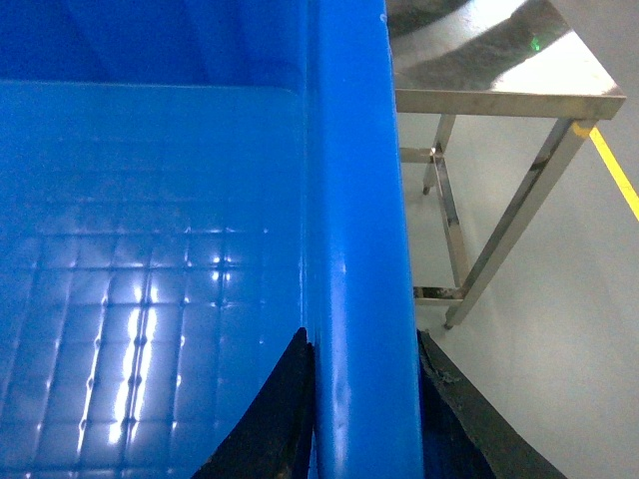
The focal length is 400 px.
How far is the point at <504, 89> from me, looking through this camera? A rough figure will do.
24 inches

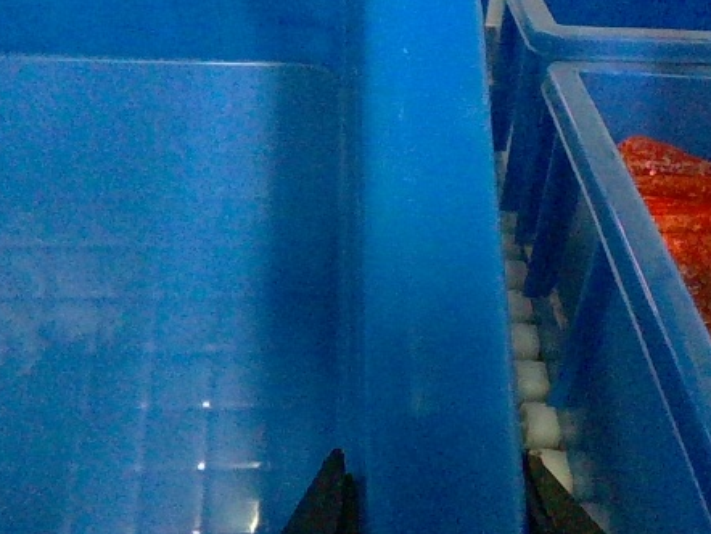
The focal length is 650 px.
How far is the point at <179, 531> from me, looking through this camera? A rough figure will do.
8 inches

